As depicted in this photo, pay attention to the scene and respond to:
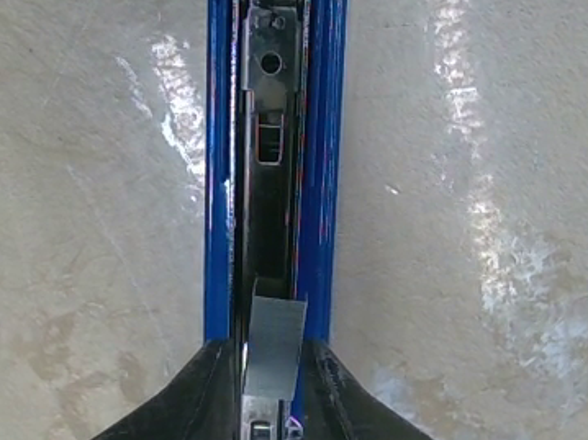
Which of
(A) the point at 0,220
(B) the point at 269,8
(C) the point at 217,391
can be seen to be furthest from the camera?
(A) the point at 0,220

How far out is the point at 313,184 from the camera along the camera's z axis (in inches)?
6.26

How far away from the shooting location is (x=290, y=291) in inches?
5.92

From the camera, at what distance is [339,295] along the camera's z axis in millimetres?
181

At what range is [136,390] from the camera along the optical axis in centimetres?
19.4

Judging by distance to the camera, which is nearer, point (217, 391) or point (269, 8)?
point (217, 391)

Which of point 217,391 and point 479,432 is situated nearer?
point 217,391

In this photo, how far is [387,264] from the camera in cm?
17.7

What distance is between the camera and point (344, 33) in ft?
0.51

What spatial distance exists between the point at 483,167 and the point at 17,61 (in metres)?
0.12

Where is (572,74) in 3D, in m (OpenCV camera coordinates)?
(0.066, -0.035, 0.159)

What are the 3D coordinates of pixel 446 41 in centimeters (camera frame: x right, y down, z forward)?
(3.6, -4.2, 15.8)

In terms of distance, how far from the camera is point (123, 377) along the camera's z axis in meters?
0.19

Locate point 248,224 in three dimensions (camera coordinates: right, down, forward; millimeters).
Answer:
(-10, 1, 146)

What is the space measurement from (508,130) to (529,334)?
5.9 cm

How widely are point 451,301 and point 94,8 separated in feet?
0.39

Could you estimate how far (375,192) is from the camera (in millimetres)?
171

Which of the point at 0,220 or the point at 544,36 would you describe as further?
the point at 0,220

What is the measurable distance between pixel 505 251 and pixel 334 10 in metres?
0.08

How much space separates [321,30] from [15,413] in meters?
0.15

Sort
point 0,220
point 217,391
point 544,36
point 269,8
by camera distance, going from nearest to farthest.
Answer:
1. point 217,391
2. point 269,8
3. point 544,36
4. point 0,220

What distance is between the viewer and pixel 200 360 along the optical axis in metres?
0.12
